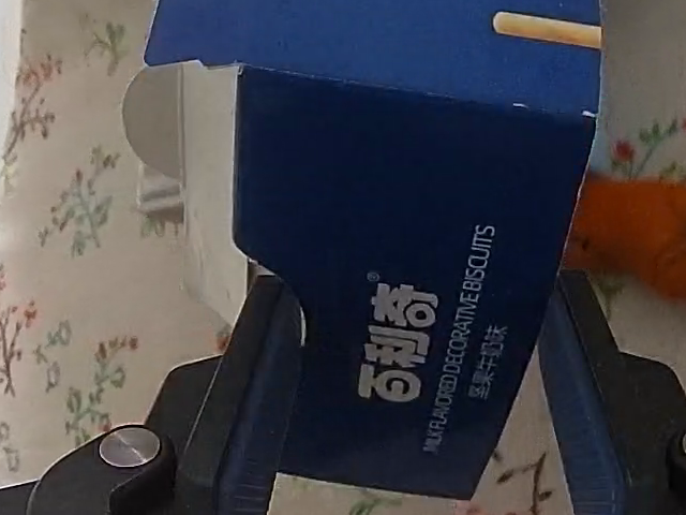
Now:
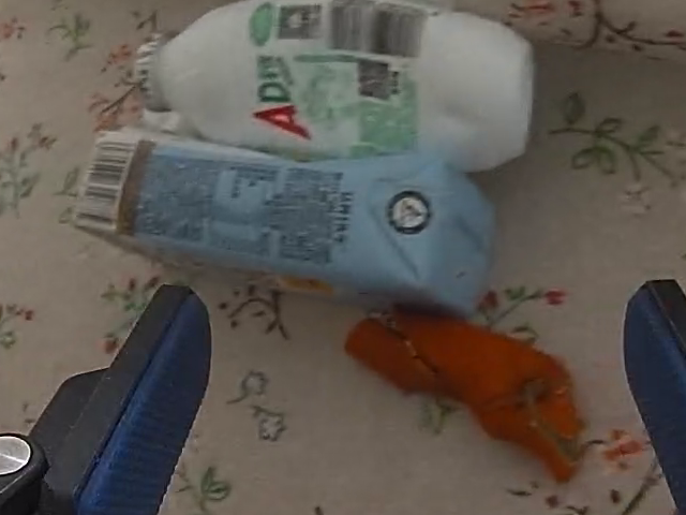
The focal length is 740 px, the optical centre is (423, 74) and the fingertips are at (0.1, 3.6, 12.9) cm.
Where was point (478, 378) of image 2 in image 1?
[638, 236]
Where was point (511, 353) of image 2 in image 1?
[666, 198]
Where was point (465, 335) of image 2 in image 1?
[608, 195]
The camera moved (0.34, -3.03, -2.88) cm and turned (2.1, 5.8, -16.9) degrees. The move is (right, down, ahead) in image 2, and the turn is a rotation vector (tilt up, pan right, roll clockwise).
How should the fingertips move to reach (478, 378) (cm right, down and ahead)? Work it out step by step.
In image 1: (638, 236)
Lens distortion: too large to triangulate
Depth ~ 18.7 cm
Right of the camera ~ 1.5 cm
Down from the camera ~ 8.2 cm
From the fingertips = (right, down, depth) - fingertips = (1.5, 8.2, 18.7) - (0.1, 3.6, 12.9) = (1.4, 4.6, 5.8) cm
Between the fingers? no
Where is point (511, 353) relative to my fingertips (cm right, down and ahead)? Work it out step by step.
In image 1: (666, 198)
Lens distortion: too large to triangulate
Depth ~ 18.8 cm
Right of the camera ~ 2.4 cm
Down from the camera ~ 7.5 cm
From the fingertips = (right, down, depth) - fingertips = (2.4, 7.5, 18.8) - (0.1, 3.6, 12.9) = (2.3, 3.9, 5.9) cm
Between the fingers? no
